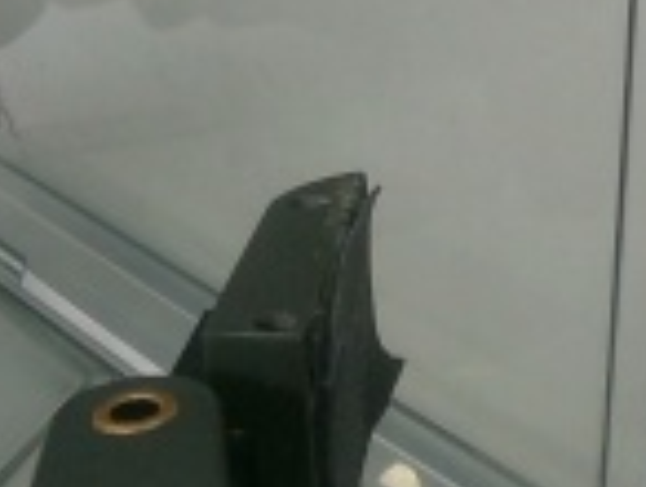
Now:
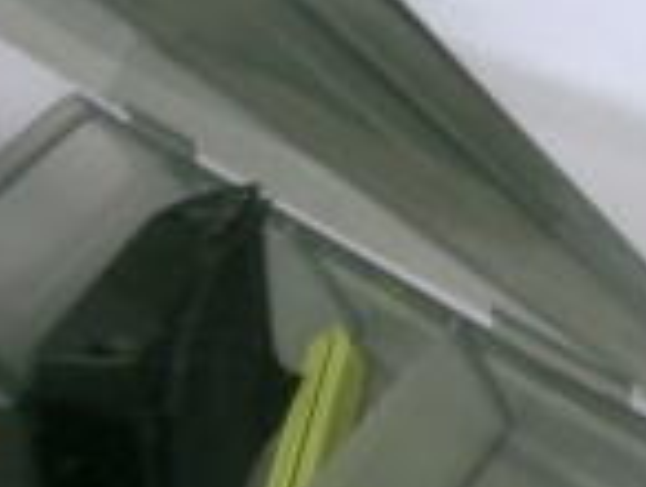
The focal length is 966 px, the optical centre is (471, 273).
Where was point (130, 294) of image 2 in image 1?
on the gripper
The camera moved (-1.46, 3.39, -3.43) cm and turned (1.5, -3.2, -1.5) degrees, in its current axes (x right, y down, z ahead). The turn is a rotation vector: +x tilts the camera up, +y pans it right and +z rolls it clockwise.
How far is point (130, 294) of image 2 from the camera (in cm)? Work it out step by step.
In image 1: it moves with the camera, so can't triangulate
Depth ≈ 8.4 cm
